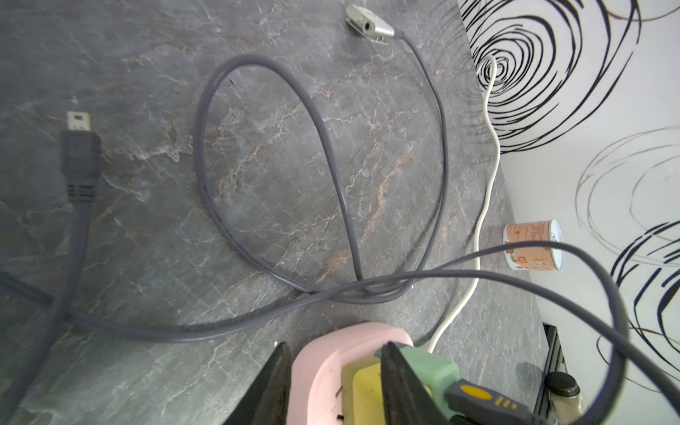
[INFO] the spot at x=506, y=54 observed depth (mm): 433
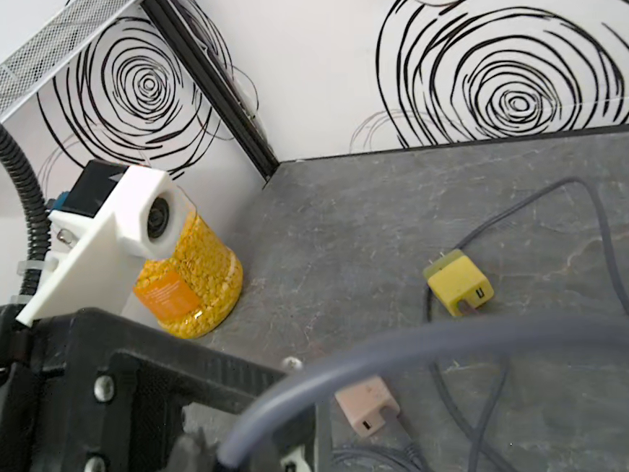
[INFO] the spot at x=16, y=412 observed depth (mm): 129
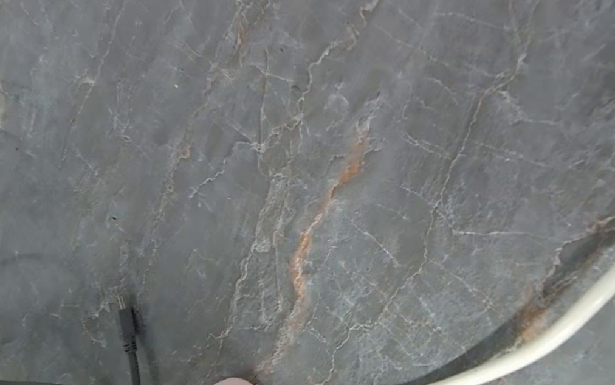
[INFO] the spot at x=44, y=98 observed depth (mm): 334
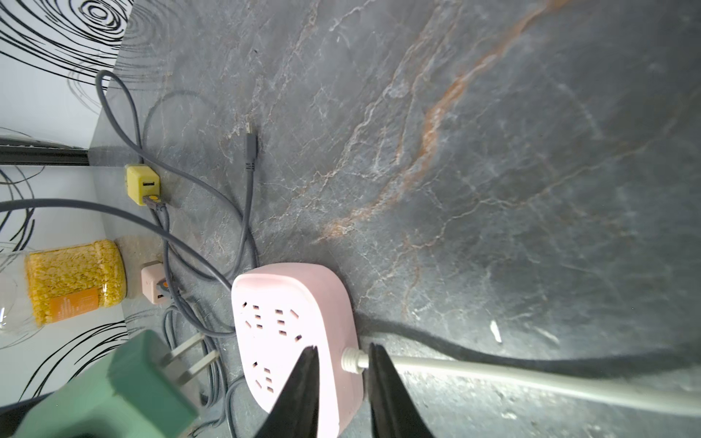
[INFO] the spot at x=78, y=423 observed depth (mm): 88
